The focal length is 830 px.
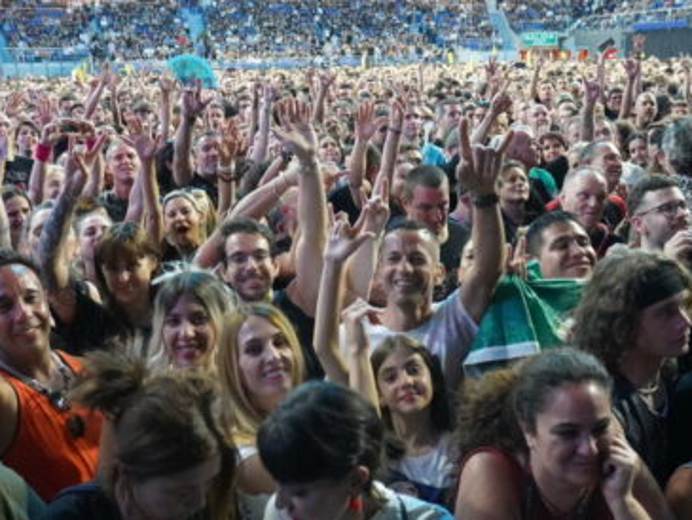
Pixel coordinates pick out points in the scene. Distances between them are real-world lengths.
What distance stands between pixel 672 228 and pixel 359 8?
49.3m

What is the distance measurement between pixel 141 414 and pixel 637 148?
6303mm

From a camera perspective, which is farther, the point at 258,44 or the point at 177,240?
the point at 258,44

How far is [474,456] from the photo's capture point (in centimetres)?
217

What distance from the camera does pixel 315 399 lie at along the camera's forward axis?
1999 millimetres

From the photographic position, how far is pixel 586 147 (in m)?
6.20

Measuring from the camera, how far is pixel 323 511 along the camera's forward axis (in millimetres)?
1960

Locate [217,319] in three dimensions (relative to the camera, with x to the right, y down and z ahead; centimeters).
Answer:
(-48, 22, 312)

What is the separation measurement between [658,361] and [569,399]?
0.80 metres

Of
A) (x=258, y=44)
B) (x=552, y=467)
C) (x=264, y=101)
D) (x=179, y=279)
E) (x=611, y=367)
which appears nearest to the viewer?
(x=552, y=467)

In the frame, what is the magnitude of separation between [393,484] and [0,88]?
64.2ft

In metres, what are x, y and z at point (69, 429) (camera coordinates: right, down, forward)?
(-0.91, 0.56, 2.75)

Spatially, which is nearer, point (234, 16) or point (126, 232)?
point (126, 232)

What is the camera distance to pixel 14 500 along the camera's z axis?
2200 mm

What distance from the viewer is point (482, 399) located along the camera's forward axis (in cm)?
229

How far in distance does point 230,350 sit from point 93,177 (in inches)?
125

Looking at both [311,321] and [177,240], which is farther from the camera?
[177,240]

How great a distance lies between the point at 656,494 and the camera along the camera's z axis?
6.76 ft

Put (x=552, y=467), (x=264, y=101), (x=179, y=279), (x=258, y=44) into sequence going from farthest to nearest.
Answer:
(x=258, y=44)
(x=264, y=101)
(x=179, y=279)
(x=552, y=467)

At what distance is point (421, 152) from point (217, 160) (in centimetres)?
195

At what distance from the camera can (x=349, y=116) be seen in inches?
449

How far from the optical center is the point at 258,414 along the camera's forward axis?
9.38ft

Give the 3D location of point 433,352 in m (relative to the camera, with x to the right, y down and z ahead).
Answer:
(0.34, 0.36, 3.23)
